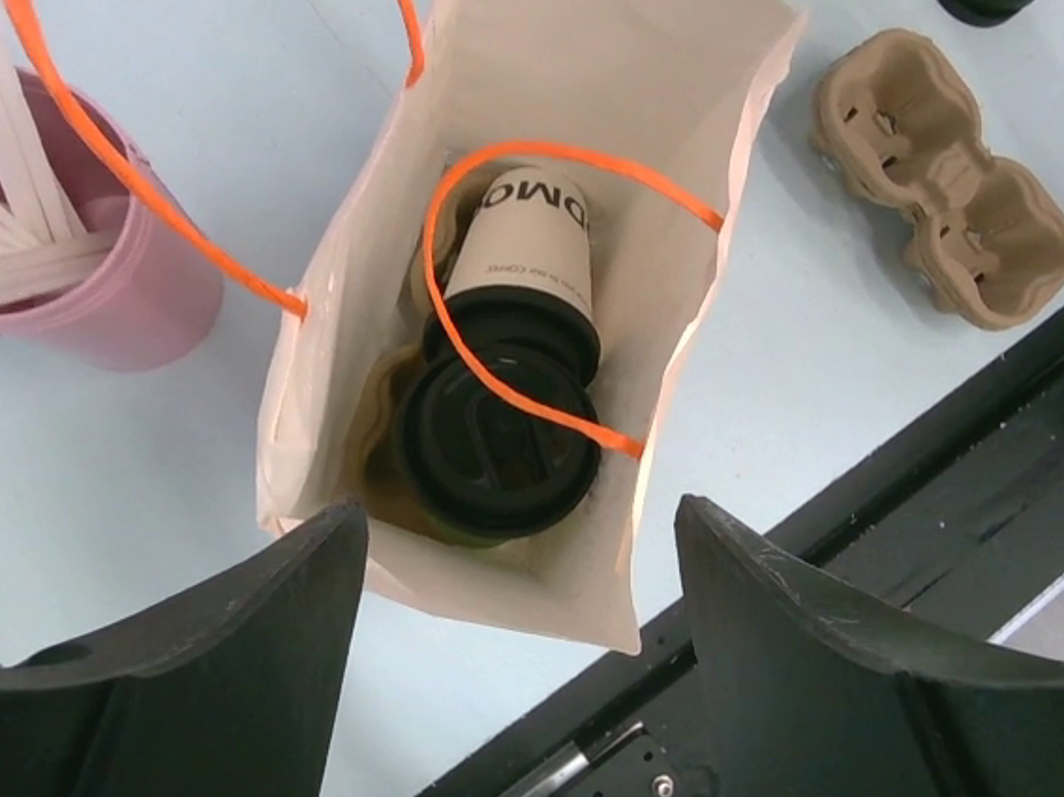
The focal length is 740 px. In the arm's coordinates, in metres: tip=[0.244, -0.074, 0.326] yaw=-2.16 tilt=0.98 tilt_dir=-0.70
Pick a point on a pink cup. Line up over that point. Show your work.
Pink cup: at (149, 304)
Spot straight below the gripper: (462, 493)
Error right in the picture ≈ -0.144 m
Error up in the picture ≈ 0.089 m
Picture right, in the arm's axes = (cos(yaw), sin(yaw)) = (cos(-2.16), sin(-2.16)) = (-0.556, -0.831)
Picture up, in the arm's axes = (-sin(yaw), cos(yaw)) = (0.831, -0.556)
Move = error right · picture right + error up · picture up = -0.144 · (-0.556, -0.831) + 0.089 · (0.831, -0.556) = (0.154, 0.070) m
Goal = tip + move = (0.244, -0.074) + (0.154, 0.070) = (0.398, -0.004) m
Distance to move = √(0.154² + 0.070²) = 0.169 m
Already lined up (within 0.02 m)? 0.169 ≥ 0.02, so no
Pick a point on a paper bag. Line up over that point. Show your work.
Paper bag: at (648, 64)
Spot straight below the gripper: (462, 493)
Error right in the picture ≈ 0.067 m
Error up in the picture ≈ 0.163 m
Picture right, in the arm's axes = (cos(yaw), sin(yaw)) = (cos(-2.16), sin(-2.16)) = (-0.556, -0.831)
Picture up, in the arm's axes = (-sin(yaw), cos(yaw)) = (0.831, -0.556)
Move = error right · picture right + error up · picture up = 0.067 · (-0.556, -0.831) + 0.163 · (0.831, -0.556) = (0.098, -0.146) m
Goal = tip + move = (0.244, -0.074) + (0.098, -0.146) = (0.342, -0.220) m
Distance to move = √(0.098² + (-0.146)²) = 0.176 m
Already lined up (within 0.02 m)? 0.176 ≥ 0.02, so no
